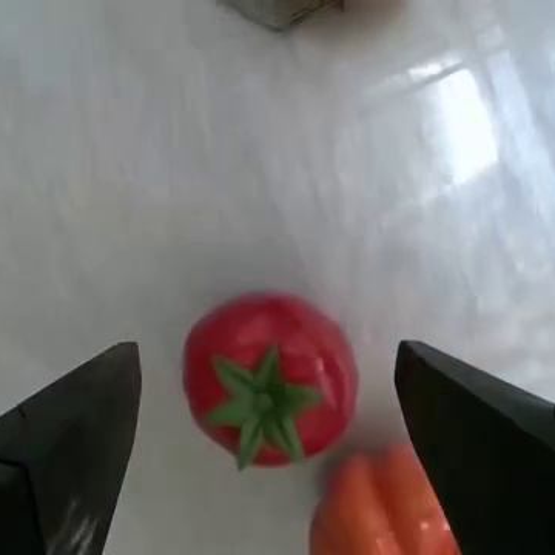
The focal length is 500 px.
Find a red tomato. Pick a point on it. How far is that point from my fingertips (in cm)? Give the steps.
Where the fingertips would meet: pixel (268, 366), depth ≈ 10.9 cm
Red tomato: pixel (272, 378), depth ≈ 17.4 cm
Ahead = object depth - fingertip depth = 17.4 - 10.9 = 6.5 cm
Right of the fingertips ≈ 0.8 cm
Down from the fingertips ≈ 1.5 cm
Total distance = sqrt(ahead^2 + right^2 + down^2) = sqrt(6.5^2 + 0.8^2 + 1.5^2) = 6.7 cm
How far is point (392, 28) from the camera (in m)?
0.213
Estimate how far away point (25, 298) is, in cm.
27.4
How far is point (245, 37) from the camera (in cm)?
22.9
